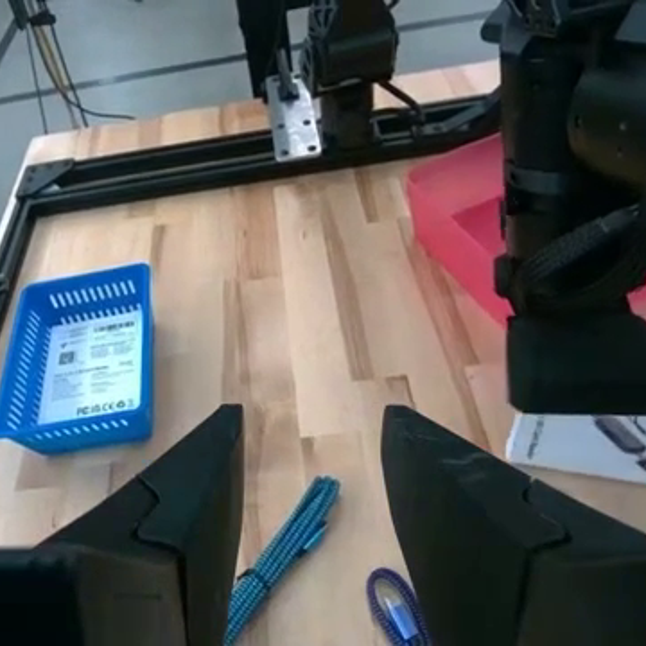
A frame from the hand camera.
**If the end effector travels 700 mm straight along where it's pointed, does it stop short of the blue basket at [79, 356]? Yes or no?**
No

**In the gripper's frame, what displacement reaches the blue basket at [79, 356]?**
It's 167 mm left, 136 mm down and 360 mm forward in the gripper's frame.

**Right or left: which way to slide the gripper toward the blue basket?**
Hmm, left.

